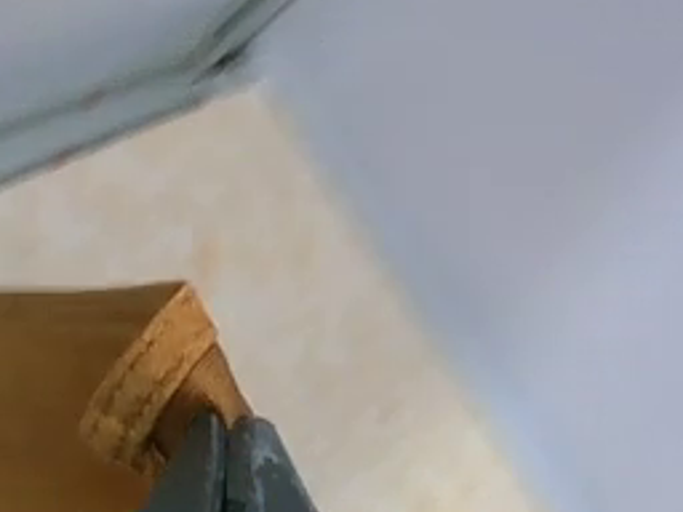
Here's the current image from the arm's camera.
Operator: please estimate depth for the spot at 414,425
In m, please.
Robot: 0.820 m.
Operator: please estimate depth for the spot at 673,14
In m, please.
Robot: 0.749 m.
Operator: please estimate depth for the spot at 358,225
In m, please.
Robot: 0.878 m.
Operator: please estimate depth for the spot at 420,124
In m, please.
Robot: 0.873 m.
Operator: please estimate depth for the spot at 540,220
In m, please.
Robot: 0.850 m.
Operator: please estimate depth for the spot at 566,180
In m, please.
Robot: 0.830 m.
